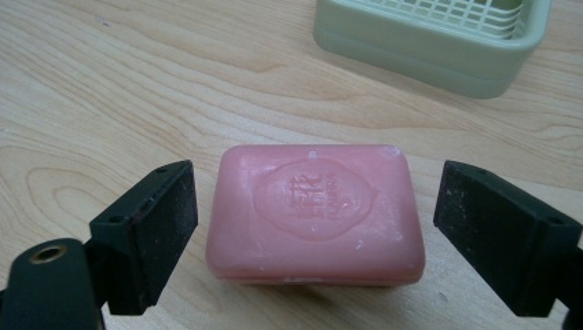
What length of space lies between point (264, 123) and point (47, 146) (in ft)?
0.391

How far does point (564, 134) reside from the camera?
0.154m

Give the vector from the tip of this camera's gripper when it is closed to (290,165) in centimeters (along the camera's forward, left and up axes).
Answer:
(0.5, 0.9, 0.6)

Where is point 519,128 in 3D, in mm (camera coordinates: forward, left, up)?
(156, -120, 19)

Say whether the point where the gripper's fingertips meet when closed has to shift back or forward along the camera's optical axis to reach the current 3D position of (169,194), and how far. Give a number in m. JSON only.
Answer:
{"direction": "back", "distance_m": 0.034}

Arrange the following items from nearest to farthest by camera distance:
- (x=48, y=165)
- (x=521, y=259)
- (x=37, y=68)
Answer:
(x=521, y=259) < (x=48, y=165) < (x=37, y=68)

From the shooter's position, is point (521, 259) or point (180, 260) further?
point (180, 260)

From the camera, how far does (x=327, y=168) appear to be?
0.116 metres

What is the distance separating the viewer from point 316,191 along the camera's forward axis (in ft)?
0.364

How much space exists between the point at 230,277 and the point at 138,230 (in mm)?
48

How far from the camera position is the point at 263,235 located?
0.104 m

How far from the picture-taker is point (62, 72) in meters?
0.192

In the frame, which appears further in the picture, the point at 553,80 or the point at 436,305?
the point at 553,80

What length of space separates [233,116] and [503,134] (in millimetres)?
145

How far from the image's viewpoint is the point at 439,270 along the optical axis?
122mm

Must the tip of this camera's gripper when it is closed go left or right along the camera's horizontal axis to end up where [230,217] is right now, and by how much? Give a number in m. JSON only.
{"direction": "left", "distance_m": 0.031}

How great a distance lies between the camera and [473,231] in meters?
0.080

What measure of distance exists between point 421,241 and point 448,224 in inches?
0.64

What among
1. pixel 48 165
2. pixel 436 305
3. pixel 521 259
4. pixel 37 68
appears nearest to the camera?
pixel 521 259

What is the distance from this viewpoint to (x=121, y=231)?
6.1 centimetres

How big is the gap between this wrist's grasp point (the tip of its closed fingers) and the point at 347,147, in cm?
2.1

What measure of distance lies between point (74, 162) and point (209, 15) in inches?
5.32

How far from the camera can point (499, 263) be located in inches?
2.81

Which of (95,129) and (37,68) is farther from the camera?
(37,68)

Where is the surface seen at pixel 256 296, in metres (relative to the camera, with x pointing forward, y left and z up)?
(0.120, 0.014, -0.053)

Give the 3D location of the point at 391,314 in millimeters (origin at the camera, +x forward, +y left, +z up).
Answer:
(115, -39, -58)
